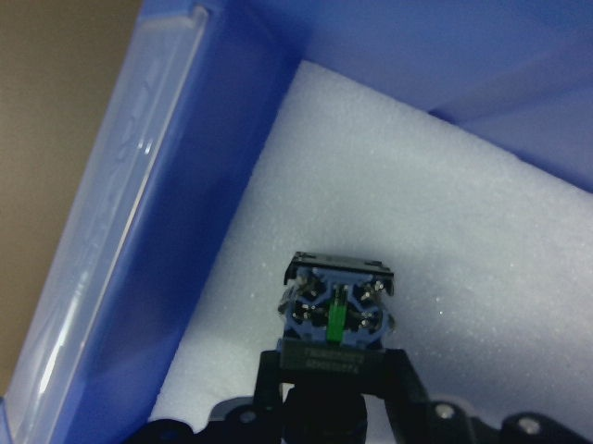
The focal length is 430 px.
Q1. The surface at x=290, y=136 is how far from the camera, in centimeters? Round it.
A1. Approximately 17 centimeters

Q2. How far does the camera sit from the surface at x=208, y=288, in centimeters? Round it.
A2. Approximately 18 centimeters

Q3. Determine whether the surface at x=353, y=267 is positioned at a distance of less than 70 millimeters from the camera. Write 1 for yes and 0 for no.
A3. 0

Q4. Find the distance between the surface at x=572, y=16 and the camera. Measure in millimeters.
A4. Approximately 79 millimeters

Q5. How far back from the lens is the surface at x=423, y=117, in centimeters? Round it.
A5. Approximately 17 centimeters

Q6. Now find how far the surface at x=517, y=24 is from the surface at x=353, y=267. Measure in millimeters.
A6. Approximately 93 millimeters

